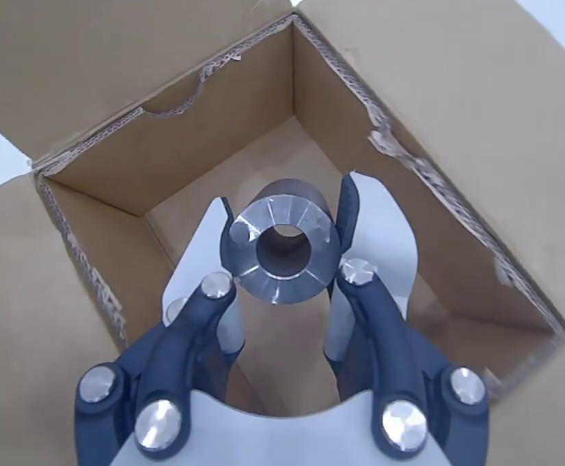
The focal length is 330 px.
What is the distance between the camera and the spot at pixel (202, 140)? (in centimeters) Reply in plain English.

Looks like 32.1 centimetres.

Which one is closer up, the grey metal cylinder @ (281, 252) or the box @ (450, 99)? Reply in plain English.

The closer one is the grey metal cylinder.

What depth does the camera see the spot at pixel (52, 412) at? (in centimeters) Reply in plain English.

Looks like 20.4 centimetres.

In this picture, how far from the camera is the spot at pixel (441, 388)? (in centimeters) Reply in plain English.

7.3 centimetres from the camera.

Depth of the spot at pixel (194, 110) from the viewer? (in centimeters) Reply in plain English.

Looks like 27.2 centimetres.

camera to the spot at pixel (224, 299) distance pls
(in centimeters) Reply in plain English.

About 9.2 centimetres from the camera.

